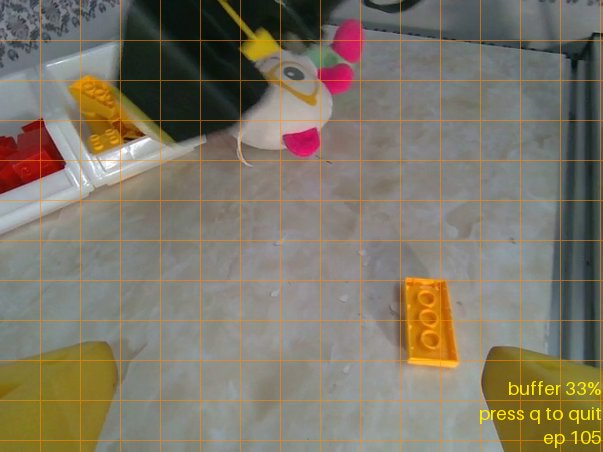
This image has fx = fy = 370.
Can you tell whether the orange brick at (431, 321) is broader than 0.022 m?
Yes.
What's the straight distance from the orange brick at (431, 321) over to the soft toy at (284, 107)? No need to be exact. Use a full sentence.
distance from the orange brick at (431, 321) to the soft toy at (284, 107) is roughly 0.23 m
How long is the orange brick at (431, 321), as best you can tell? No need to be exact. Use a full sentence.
At full length, the orange brick at (431, 321) measures close to 0.06 m.
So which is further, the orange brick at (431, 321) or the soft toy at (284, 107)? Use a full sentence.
As for the orange brick at (431, 321) and the soft toy at (284, 107), the farther away is the soft toy.
